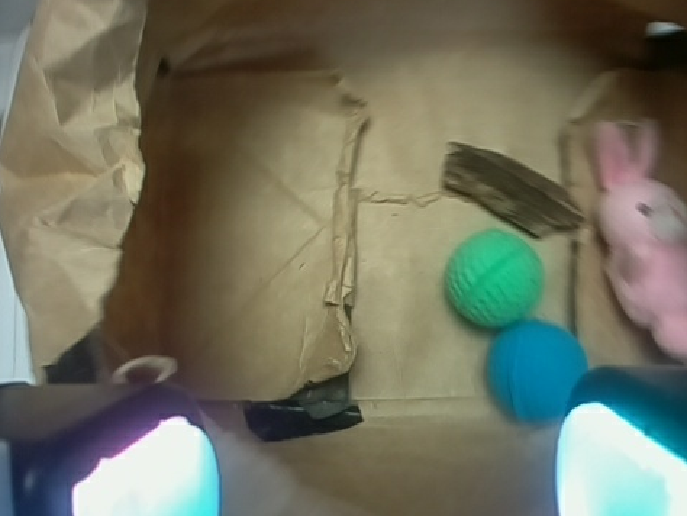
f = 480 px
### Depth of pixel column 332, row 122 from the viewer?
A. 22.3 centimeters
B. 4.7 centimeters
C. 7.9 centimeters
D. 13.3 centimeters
A. 22.3 centimeters

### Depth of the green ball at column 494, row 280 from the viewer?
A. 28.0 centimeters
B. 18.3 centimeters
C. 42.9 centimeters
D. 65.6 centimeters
B. 18.3 centimeters

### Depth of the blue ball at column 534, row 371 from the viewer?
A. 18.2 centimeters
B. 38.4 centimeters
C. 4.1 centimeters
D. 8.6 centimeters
A. 18.2 centimeters

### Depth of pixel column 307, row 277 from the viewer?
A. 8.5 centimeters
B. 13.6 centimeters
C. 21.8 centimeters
C. 21.8 centimeters

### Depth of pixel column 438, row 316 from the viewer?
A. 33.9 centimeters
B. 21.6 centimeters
B. 21.6 centimeters

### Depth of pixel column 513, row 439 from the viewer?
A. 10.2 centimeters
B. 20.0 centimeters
B. 20.0 centimeters

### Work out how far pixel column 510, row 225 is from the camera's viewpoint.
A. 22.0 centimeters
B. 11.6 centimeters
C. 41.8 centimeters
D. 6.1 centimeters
A. 22.0 centimeters

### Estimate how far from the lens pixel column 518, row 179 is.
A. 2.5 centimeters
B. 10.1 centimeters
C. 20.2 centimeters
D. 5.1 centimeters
C. 20.2 centimeters

